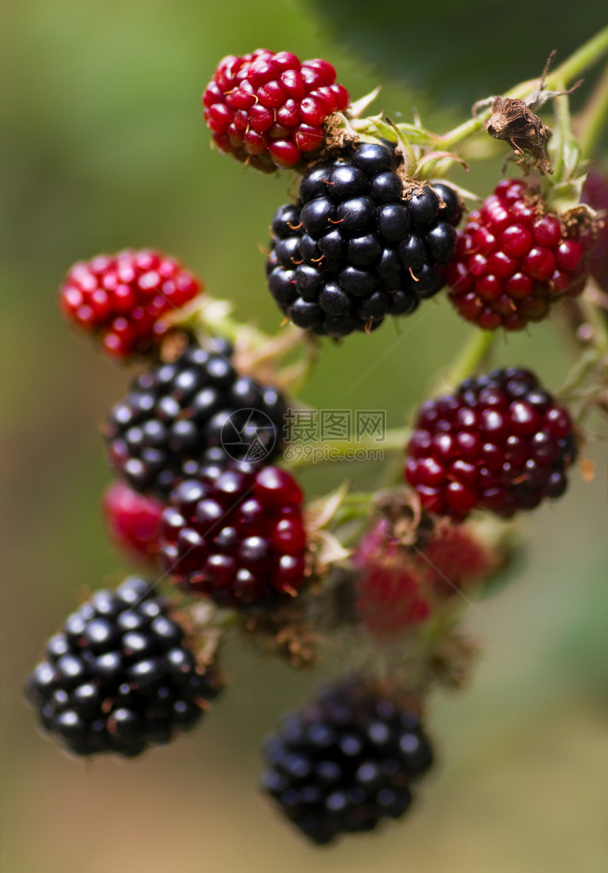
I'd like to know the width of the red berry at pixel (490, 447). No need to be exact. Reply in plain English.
Probably around 19 mm.
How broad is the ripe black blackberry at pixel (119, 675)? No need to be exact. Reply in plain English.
Roughly 19 mm.
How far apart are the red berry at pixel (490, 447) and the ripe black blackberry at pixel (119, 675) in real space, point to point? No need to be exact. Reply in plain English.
The distance is about 52 mm.
